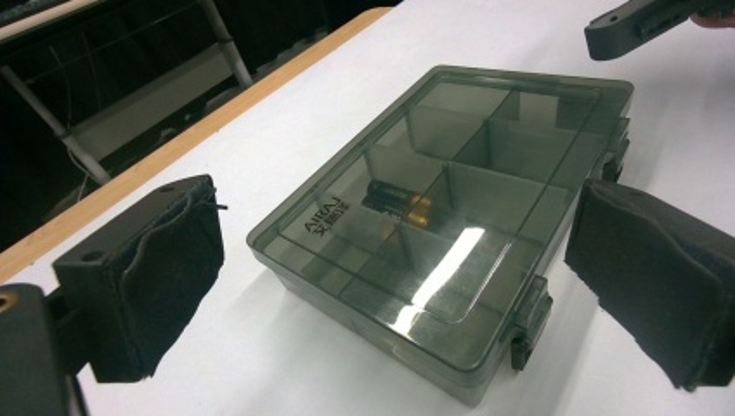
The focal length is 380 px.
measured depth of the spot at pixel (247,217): 11.3 inches
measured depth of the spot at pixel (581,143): 7.7 inches
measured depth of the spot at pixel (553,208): 6.7 inches
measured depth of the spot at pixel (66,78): 56.8 inches
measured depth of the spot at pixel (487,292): 5.9 inches
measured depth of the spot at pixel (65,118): 57.7 inches
